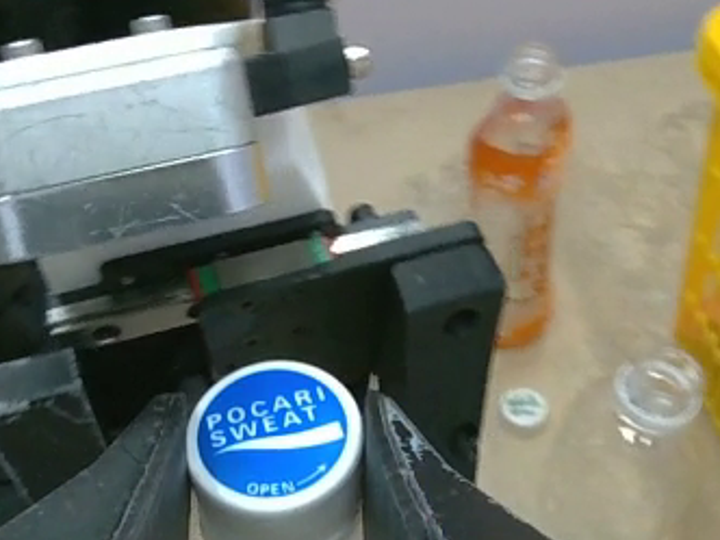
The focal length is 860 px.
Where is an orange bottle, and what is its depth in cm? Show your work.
Pixel: (521, 200)
Opposite edges: (470, 192), (557, 201)
Apparent size = sqrt((557 - 470)^2 + (201 - 192)^2) = 87 px
Physical size: about 4.9 cm
Distance from the camera = focal length * physical size / apparent size = 860 * 4.9 / 87 = 48.4 cm
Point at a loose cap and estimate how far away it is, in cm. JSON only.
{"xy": [523, 408], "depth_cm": 55.4}
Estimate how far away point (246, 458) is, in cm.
10.9
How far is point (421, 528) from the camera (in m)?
0.09
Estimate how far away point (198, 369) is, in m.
0.20
